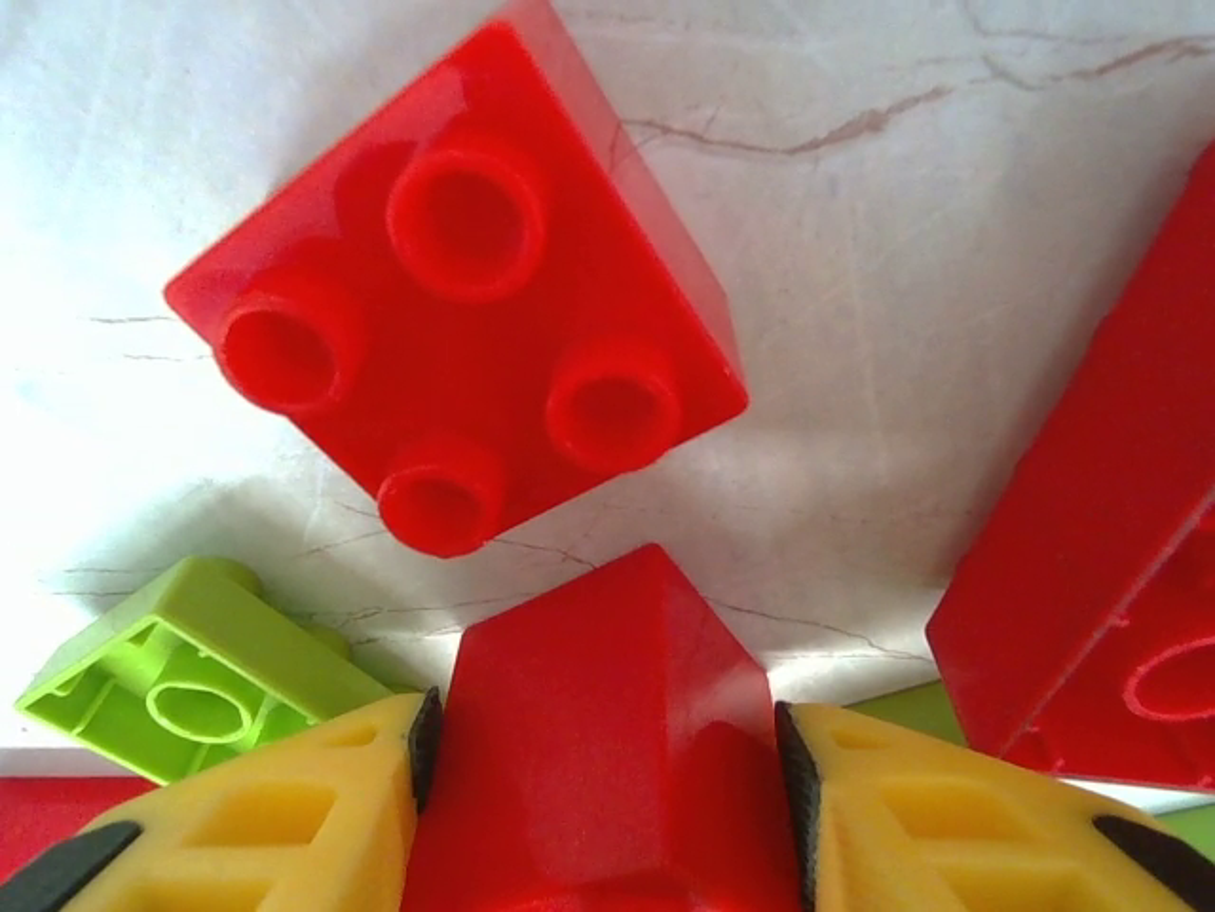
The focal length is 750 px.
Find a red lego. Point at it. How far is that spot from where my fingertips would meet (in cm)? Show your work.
Where the fingertips would meet: pixel (610, 740), depth ≈ 9.3 cm
Red lego: pixel (475, 303), depth ≈ 4.9 cm
Ahead = object depth − fingertip depth = 4.9 − 9.3 = -4.4 cm
Right of the fingertips ≈ -1.0 cm
Down from the fingertips ≈ -4.5 cm
Distance = √(ahead² + right² + down²) = √((-4.4)² + (-1.0)² + (-4.5)²) = 6.4 cm
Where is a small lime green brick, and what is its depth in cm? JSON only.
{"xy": [192, 675], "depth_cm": 9.2}
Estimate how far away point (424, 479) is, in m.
0.06
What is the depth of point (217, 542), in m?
0.09
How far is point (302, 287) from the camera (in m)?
0.05
